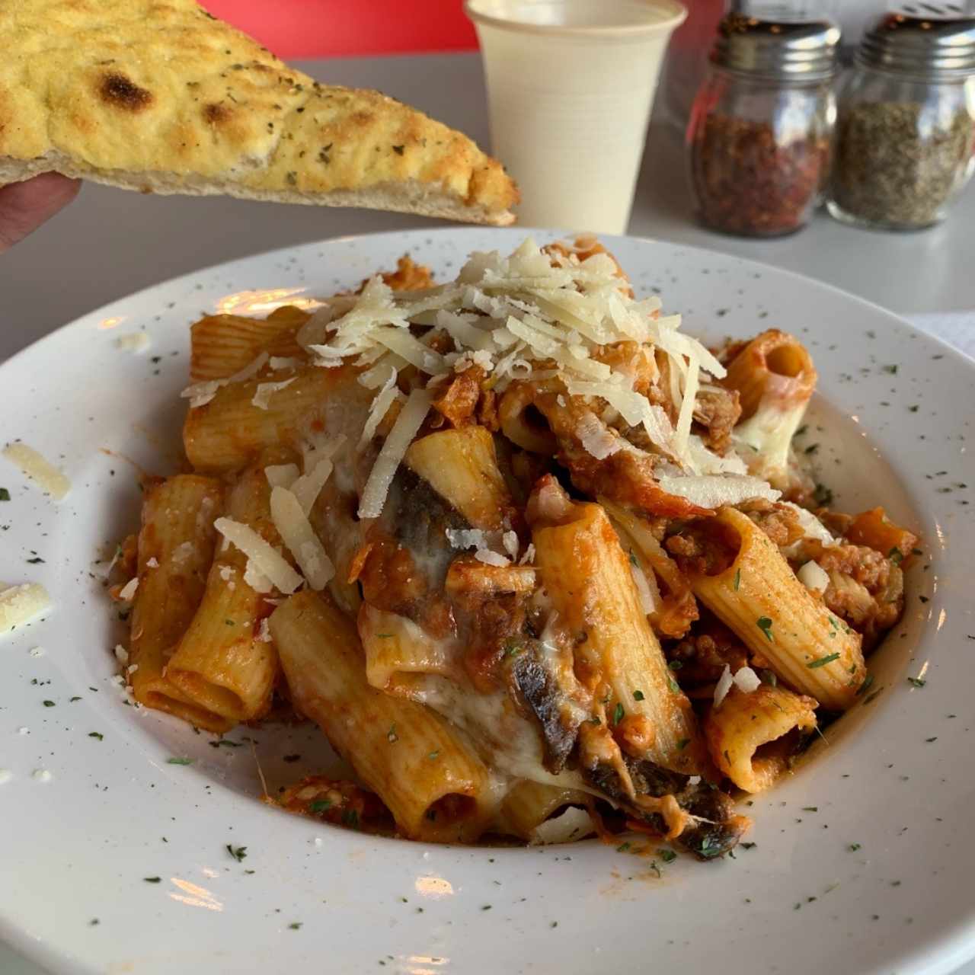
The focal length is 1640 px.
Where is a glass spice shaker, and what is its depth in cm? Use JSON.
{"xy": [763, 125], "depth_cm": 79.1}
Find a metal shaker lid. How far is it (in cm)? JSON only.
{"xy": [776, 48], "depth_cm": 76.6}
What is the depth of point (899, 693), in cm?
47.3
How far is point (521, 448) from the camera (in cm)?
51.0
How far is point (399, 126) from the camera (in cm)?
52.6
